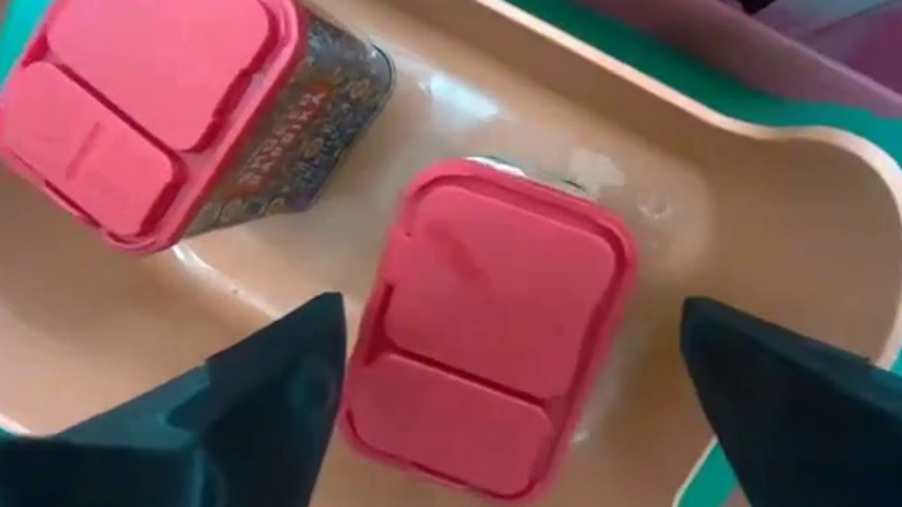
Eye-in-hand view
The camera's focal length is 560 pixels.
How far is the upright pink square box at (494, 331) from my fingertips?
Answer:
6 mm
